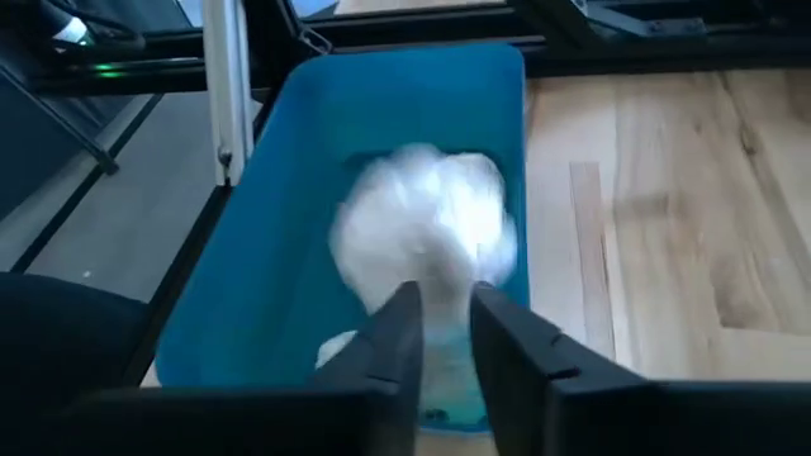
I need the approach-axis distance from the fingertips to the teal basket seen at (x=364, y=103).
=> 16.0 centimeters.
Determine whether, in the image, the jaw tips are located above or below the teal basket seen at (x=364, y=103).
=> Below.
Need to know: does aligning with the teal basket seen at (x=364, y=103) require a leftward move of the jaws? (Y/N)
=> Y.
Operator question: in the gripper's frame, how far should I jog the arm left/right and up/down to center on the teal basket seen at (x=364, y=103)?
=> 4.1 centimeters to the left; 4.0 centimeters up.
